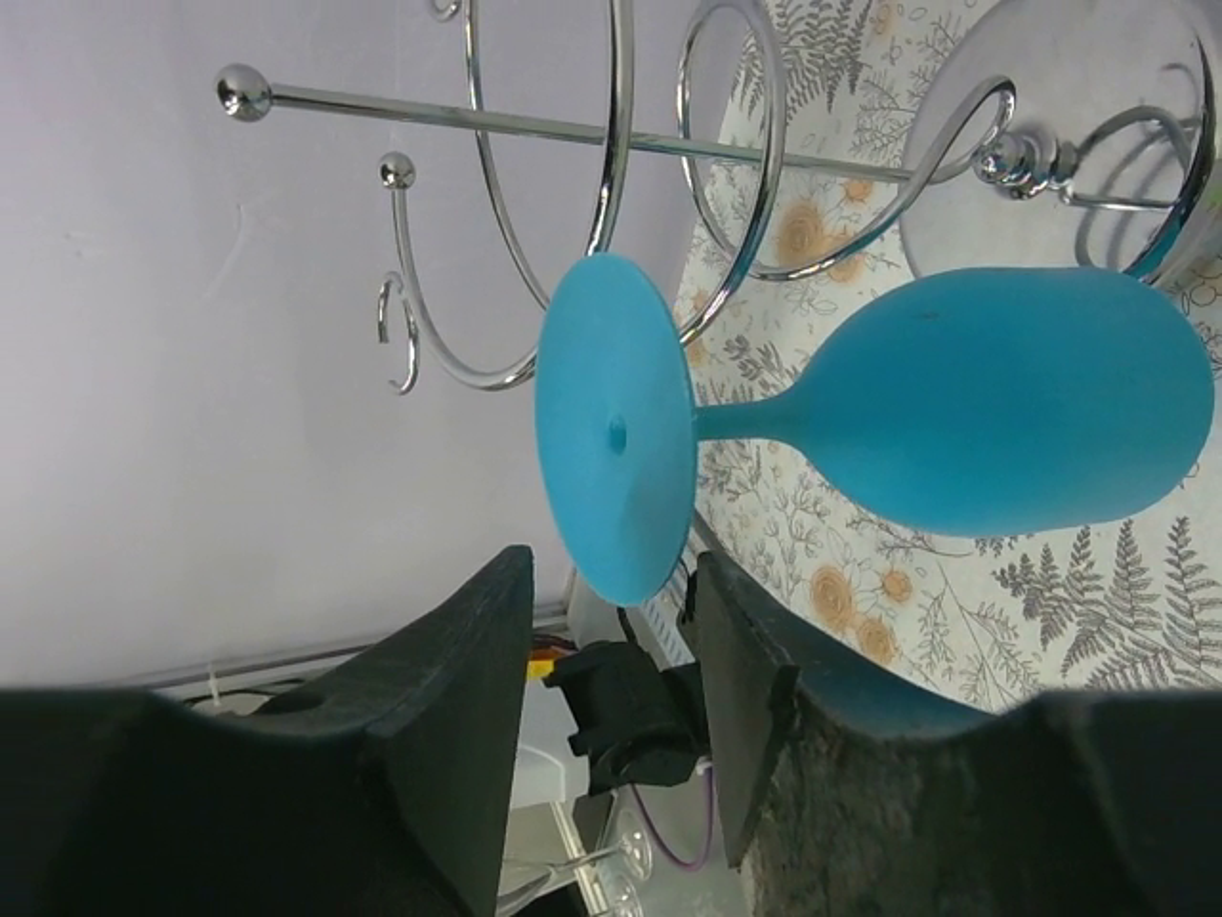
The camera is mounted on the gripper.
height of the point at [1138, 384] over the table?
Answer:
0.108 meters.
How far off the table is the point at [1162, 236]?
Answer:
0.018 meters.
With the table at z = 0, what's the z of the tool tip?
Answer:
0.248 meters.
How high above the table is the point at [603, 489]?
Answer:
0.240 meters.
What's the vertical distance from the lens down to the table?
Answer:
0.309 meters.
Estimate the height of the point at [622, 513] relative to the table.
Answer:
0.240 meters.
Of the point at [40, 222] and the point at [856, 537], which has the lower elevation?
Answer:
The point at [856, 537].
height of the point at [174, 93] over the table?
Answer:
0.342 meters.
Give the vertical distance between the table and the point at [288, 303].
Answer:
0.284 meters.
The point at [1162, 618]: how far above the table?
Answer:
0.000 meters.
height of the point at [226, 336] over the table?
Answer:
0.327 meters.
